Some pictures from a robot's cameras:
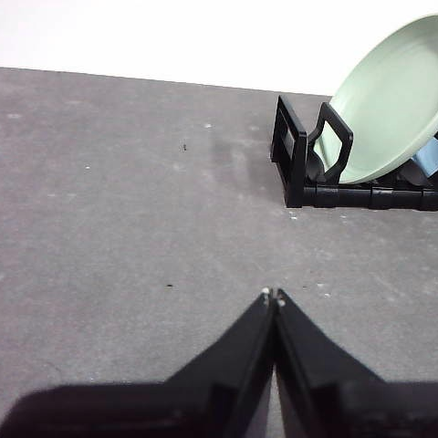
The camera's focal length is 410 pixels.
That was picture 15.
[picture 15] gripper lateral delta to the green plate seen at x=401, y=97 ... 5.5 inches to the right
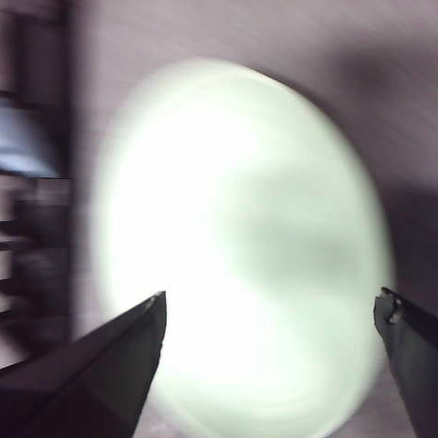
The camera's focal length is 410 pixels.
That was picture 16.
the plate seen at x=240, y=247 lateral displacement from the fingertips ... 0.7 inches to the left
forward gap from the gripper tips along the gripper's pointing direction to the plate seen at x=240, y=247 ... 3.9 inches
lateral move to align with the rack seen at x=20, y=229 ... 8.9 inches to the left
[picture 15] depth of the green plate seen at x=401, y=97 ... 17.9 inches
